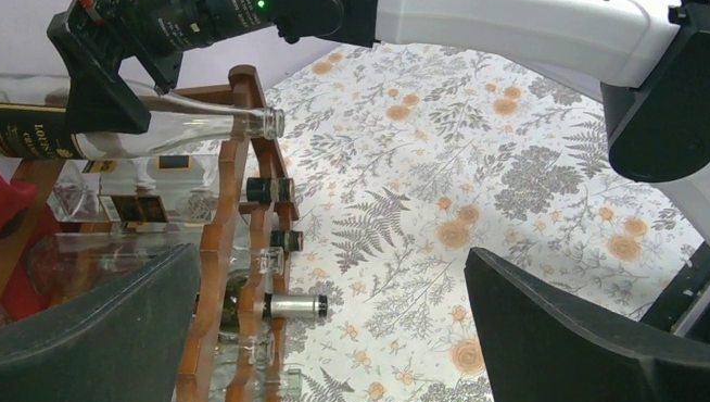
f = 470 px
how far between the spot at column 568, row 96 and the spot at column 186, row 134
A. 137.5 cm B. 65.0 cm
B.
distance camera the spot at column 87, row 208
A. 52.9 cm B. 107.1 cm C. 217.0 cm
A.
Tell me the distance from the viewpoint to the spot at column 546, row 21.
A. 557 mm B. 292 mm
B.
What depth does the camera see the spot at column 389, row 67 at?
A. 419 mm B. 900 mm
B.
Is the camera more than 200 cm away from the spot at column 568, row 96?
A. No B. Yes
A.
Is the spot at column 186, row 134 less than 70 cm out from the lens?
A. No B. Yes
B.
